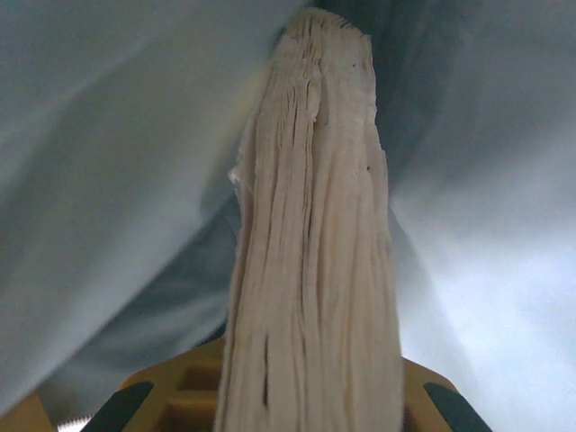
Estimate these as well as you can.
Along the viewing direction, how far away is the spot at pixel column 366, row 325? Measure in centimetres. Return JSON.
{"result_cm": 6.0}
Could you work out the distance between the book at column 310, row 252 and the spot at pixel column 264, row 202? Measure in centimetres. Return JSON.
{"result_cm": 1.3}
What's the distance to the book at column 310, row 252 from the camera position? Measure in centimetres. Return JSON.
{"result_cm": 6.3}
For this image, determine the depth of the spot at pixel column 182, row 363. Measure in centimetres. Return JSON.
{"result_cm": 7.0}
What's the distance from my viewpoint to the spot at pixel column 333, row 238? Measure in centimetres. Return JSON.
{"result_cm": 6.5}
distance from the spot at pixel column 317, row 256 to the spot at pixel column 366, row 325? Measure in centimetres. Return JSON.
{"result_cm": 1.4}
